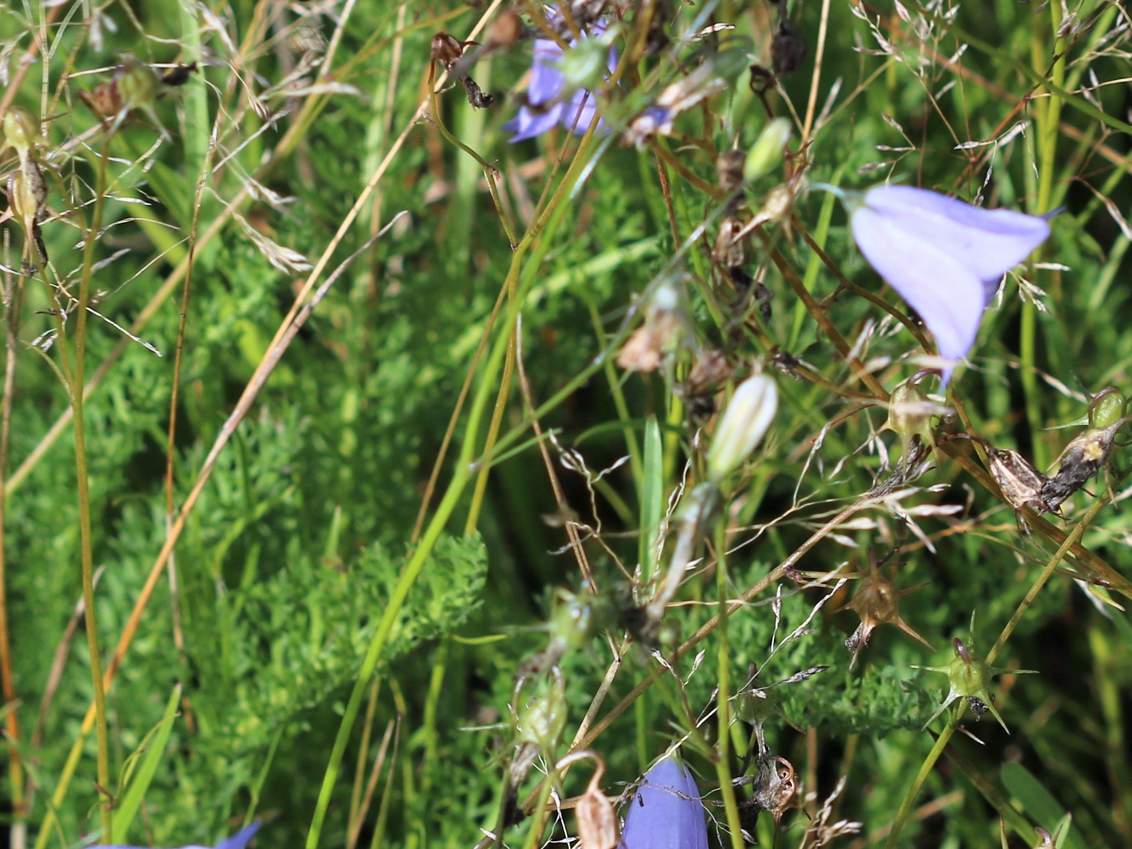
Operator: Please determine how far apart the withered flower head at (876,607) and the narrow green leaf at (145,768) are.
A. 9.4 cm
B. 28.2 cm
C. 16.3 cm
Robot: A
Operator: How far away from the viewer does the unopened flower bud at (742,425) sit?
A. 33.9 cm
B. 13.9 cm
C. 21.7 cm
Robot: C
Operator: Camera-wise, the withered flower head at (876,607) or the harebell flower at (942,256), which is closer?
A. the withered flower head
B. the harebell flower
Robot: B
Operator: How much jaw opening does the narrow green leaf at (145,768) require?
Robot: 0.3 cm
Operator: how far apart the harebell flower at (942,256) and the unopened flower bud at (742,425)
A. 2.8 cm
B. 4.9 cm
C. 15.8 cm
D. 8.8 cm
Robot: A
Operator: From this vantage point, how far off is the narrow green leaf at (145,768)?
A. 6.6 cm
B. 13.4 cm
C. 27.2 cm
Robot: C
